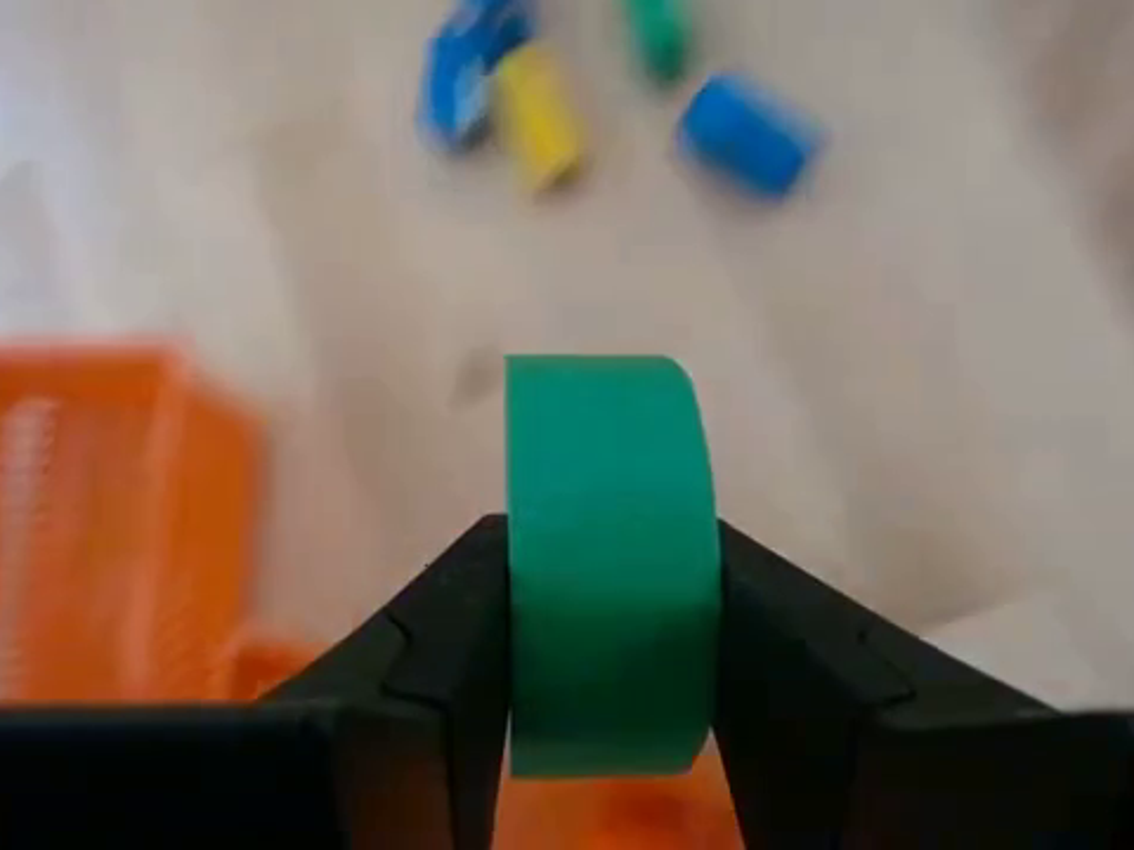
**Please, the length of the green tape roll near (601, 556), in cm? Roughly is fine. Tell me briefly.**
I make the green tape roll near (601, 556) about 5 centimeters.

